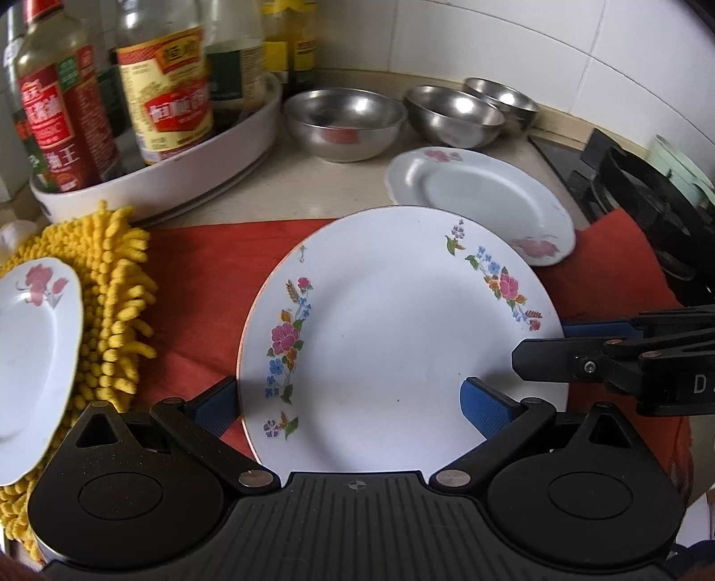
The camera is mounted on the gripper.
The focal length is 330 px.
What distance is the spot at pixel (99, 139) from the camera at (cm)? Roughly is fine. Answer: 18 centimeters
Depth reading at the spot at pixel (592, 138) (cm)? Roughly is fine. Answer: 33 centimeters
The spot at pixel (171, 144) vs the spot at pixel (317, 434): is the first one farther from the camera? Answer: yes
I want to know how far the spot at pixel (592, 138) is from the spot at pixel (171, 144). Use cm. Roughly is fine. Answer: 49 centimeters
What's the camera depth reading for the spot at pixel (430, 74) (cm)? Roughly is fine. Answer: 40 centimeters
